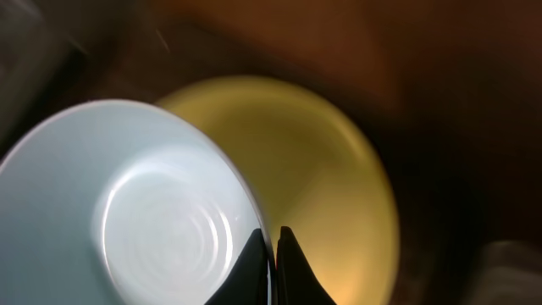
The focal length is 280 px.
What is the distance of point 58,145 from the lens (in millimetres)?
121

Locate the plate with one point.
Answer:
(339, 186)

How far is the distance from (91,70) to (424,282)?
285 millimetres

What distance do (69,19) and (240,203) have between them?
175 millimetres

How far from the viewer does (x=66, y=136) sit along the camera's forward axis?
121 mm

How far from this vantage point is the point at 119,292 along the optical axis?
13.9 centimetres

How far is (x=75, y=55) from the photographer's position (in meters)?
0.200

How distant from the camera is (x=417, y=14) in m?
0.218

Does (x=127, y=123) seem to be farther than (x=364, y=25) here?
No

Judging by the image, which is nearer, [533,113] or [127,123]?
[127,123]

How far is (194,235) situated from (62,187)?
2.57 inches

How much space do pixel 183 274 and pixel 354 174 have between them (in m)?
0.121

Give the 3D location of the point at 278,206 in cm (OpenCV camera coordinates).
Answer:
(0.7, 3.8, 18.9)

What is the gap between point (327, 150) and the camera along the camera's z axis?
0.631ft

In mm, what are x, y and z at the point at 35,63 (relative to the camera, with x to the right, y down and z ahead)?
(-153, -57, 179)

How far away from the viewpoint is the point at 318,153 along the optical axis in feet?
0.635

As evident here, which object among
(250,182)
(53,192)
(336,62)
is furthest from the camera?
(336,62)

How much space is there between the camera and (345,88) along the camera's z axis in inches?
8.20
